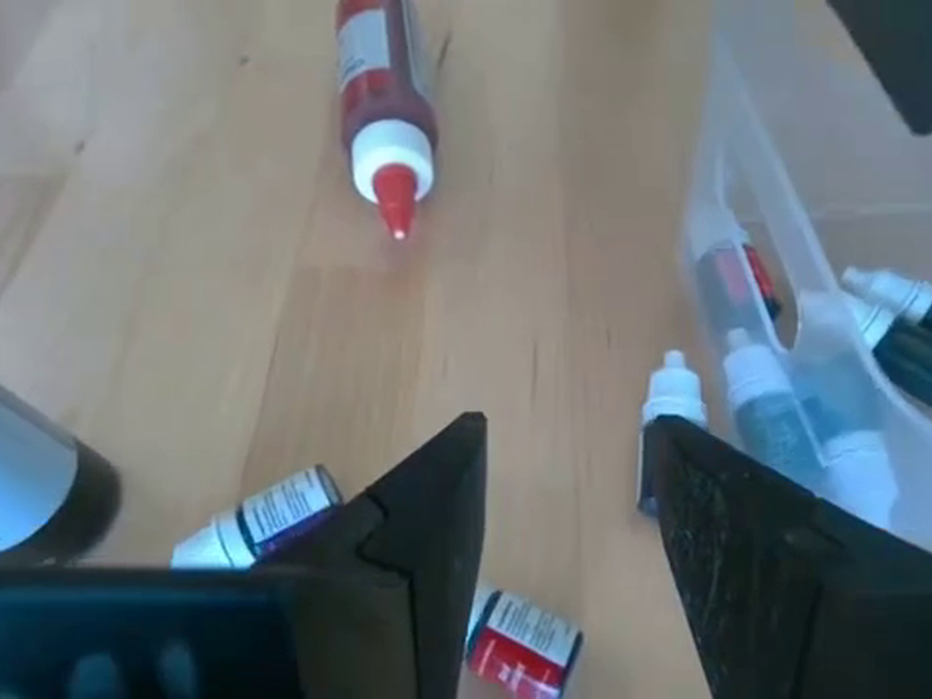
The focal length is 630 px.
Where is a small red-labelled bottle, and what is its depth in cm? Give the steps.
Location: (383, 68)
Opposite edges: (343, 122), (434, 116)
Size in the image = sqrt((434 - 343)^2 + (122 - 116)^2) = 91 px
Real size: about 3.1 cm
Depth = focal length * real size / size in the image = 630 * 3.1 / 91 = 21.5 cm
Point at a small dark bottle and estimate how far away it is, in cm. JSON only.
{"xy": [6, 494], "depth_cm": 13.3}
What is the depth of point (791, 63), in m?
0.282
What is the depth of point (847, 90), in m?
0.271
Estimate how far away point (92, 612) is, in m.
0.034
